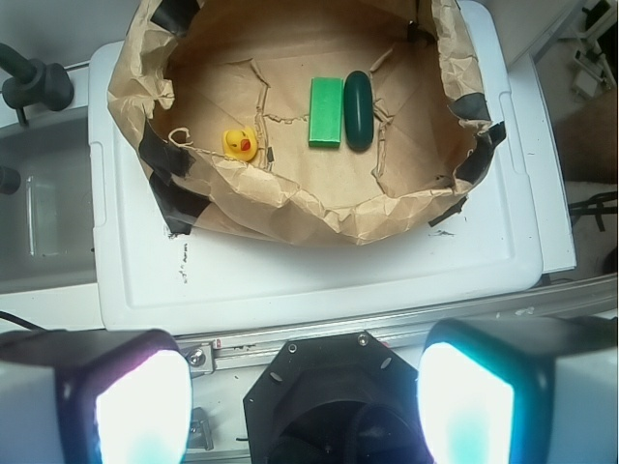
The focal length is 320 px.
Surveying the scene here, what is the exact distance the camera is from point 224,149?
0.913 feet

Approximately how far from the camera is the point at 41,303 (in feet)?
1.004

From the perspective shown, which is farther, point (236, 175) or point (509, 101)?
point (509, 101)

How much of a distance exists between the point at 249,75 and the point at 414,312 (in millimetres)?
270

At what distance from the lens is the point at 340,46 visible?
0.983 ft

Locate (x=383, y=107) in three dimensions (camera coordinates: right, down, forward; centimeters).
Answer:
(8.3, -12.0, 29.3)

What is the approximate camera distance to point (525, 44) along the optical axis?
25.2cm

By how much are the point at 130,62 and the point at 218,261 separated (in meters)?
0.169

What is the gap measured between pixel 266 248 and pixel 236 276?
0.037 meters

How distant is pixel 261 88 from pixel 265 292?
0.629 ft

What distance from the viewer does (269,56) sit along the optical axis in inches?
11.88

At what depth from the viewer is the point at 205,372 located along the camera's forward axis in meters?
0.281

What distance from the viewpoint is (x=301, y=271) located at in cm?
28.9

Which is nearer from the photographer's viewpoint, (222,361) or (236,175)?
(236,175)

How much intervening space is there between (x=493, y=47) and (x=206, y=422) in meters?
0.440

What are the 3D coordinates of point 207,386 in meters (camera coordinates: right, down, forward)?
(-0.078, 0.136, 0.284)

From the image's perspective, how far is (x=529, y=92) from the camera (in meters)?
0.292

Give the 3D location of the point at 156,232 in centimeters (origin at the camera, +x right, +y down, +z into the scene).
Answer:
(-12.8, -0.4, 29.5)

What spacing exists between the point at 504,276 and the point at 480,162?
15.6 centimetres

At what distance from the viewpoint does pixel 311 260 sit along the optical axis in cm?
28.9
